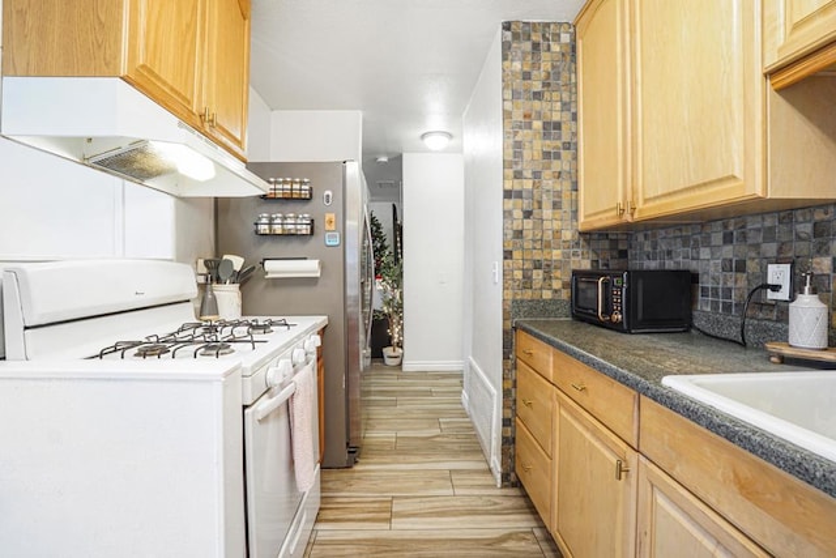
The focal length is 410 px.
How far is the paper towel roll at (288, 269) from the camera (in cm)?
215.6
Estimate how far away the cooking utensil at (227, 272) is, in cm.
200.4
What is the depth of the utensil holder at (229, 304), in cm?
197.0
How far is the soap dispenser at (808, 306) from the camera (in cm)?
109.8
